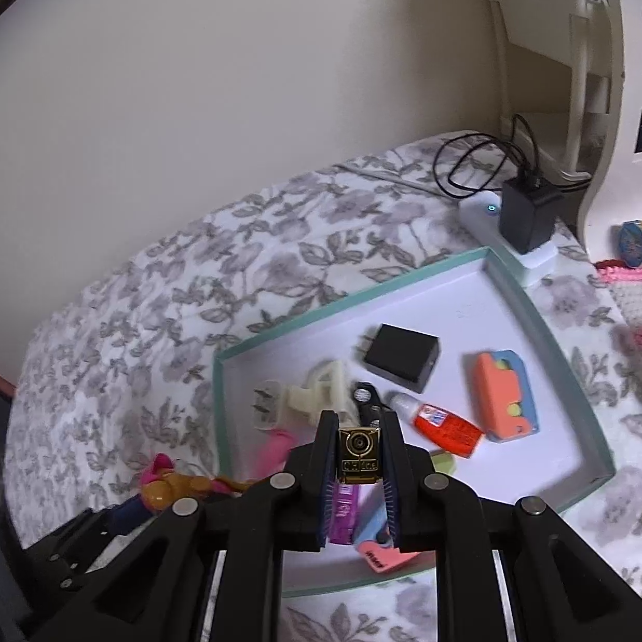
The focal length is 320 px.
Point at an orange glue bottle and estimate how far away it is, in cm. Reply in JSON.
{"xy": [445, 428], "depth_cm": 21.7}
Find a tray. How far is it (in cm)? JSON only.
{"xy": [465, 299], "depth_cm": 28.4}
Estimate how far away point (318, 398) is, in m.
0.25
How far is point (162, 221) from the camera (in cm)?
49.8
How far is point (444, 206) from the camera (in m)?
0.35
